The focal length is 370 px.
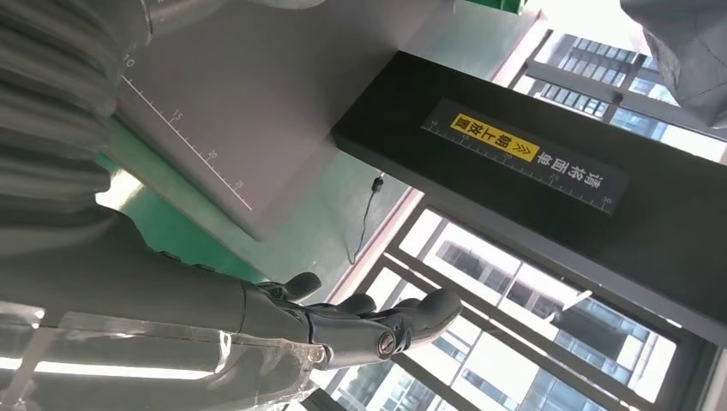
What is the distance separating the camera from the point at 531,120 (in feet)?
1.055

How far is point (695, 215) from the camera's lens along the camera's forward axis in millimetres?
264

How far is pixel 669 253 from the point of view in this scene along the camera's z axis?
0.256 metres

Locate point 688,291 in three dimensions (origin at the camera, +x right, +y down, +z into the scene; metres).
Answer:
(0.219, 0.055, 0.245)

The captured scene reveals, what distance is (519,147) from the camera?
1.023 ft

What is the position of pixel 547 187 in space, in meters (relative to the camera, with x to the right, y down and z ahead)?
(0.148, -0.018, 0.293)

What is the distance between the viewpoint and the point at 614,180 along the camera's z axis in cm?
28.6

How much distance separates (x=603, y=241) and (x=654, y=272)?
36mm

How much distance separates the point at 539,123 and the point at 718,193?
13.4cm

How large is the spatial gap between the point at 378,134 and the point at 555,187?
15.6 centimetres

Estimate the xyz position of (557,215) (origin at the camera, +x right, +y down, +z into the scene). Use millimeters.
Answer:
(150, 4, 283)

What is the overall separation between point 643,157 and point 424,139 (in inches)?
6.82

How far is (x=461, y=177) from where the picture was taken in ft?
1.020

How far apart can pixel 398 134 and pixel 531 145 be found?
11.4cm

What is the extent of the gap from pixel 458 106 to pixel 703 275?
0.220 m

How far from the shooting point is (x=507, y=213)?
0.294 metres

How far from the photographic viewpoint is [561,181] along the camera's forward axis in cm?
29.3

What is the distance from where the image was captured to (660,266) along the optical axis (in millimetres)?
254
